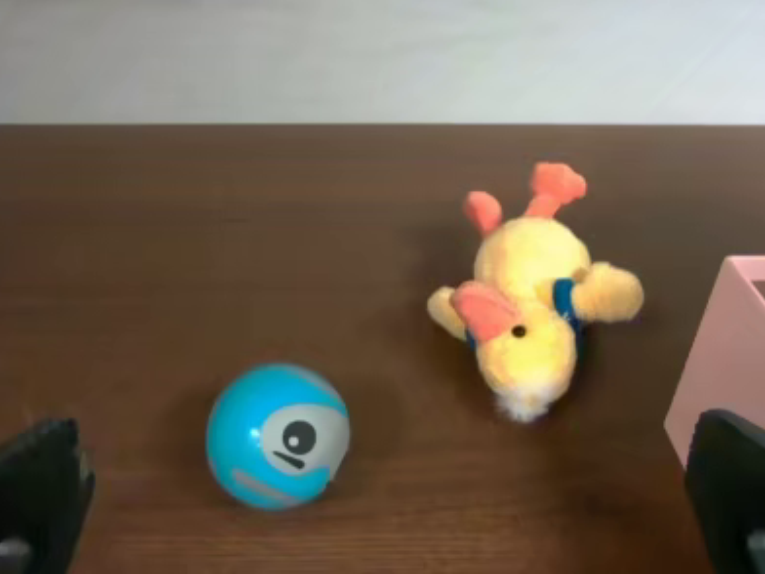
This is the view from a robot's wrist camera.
**Question:** Suppose this photo were printed on window glass so it reads correctly from indoors. Seen from outdoors, is the blue ball to the left or right of the yellow plush duck?
**Answer:** Right.

**Question:** Someone behind the camera has a finger on the yellow plush duck. Should I tell them to slide it left or right to reach the blue ball?
**Answer:** Left.

**Question:** Scanning the photo bottom row first and moving up, which gets encountered later, the blue ball or the yellow plush duck?
**Answer:** The yellow plush duck.

